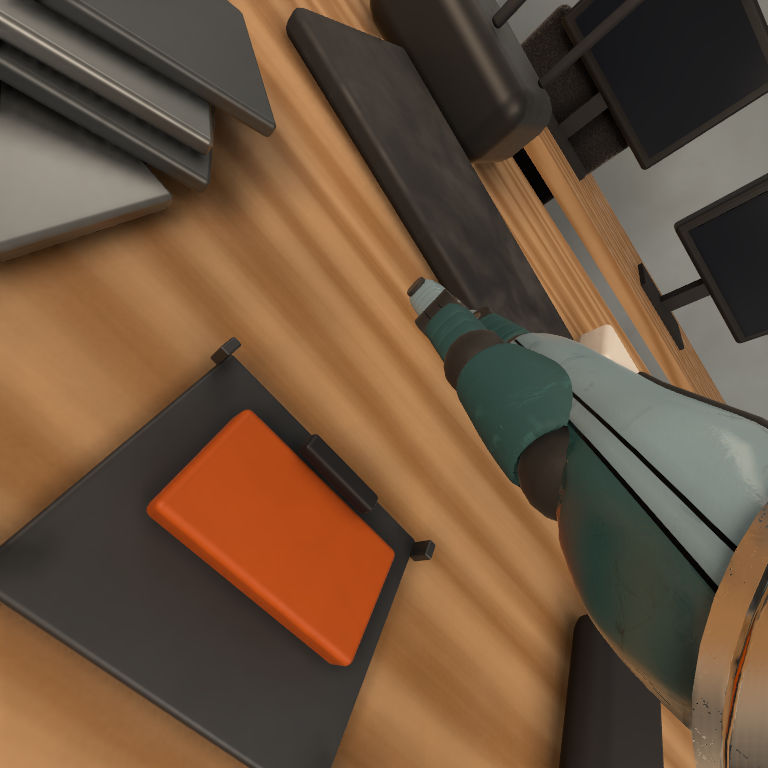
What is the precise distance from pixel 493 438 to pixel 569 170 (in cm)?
126.9

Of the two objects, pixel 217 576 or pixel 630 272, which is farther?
pixel 630 272

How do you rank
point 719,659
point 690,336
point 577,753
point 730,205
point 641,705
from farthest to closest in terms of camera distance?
point 690,336
point 730,205
point 641,705
point 577,753
point 719,659

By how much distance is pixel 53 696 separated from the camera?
11.7 cm

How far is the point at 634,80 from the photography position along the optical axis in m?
1.033

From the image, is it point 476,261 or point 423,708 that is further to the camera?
point 476,261

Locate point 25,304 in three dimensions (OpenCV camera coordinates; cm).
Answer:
(-12.6, -2.8, 14.6)

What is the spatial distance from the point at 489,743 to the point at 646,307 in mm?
1237

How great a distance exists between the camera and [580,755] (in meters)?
0.236

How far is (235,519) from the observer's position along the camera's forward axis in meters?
0.145

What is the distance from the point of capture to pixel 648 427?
0.064m

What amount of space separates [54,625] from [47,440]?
0.185ft

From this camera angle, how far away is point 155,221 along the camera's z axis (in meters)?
0.193

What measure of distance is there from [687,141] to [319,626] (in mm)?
1412

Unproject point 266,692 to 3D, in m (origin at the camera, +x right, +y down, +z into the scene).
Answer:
(-0.042, 0.109, 0.147)

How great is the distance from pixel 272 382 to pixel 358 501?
0.073m

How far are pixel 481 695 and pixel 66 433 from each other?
237 millimetres

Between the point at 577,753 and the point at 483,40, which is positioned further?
the point at 483,40

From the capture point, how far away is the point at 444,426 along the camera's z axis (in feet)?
0.953

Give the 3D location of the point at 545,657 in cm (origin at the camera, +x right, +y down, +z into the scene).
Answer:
(10.7, 18.1, 27.5)

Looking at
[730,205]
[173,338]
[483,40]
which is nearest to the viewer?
[173,338]

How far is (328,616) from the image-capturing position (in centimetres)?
15.6

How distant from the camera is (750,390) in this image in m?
2.199
